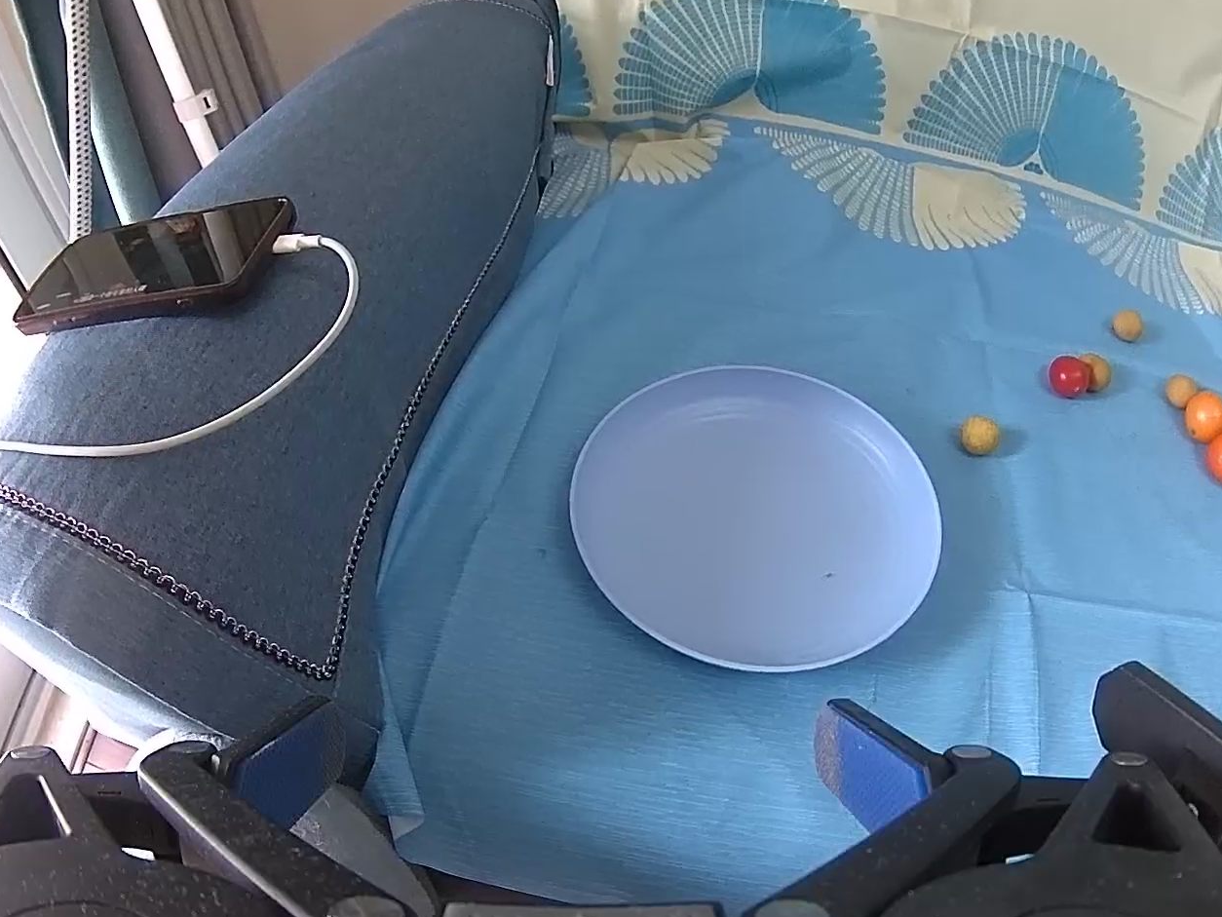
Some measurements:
<question>To blur out the black phone for privacy, which half of the image can stay sharp, right or left?</question>
<answer>Right</answer>
<question>Is the black phone farther from the left or right edge of the photo?</question>
<answer>Right</answer>
